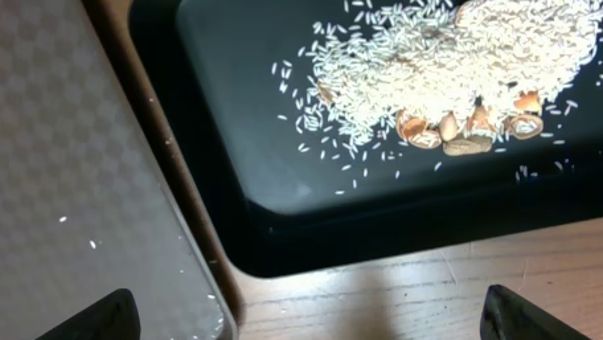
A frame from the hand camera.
1. From where the camera stands, is the point at (x=442, y=122) or the point at (x=489, y=323) closer? Format: JSON
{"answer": "point at (x=489, y=323)"}
2. Could you estimate how far the point at (x=366, y=314) is from the camera? Measure in centimeters. Format: JSON
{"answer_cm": 33.5}
3. I need to know which of the point at (x=380, y=315) and the point at (x=460, y=61) is farther from the camera. Format: JSON
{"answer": "point at (x=380, y=315)"}
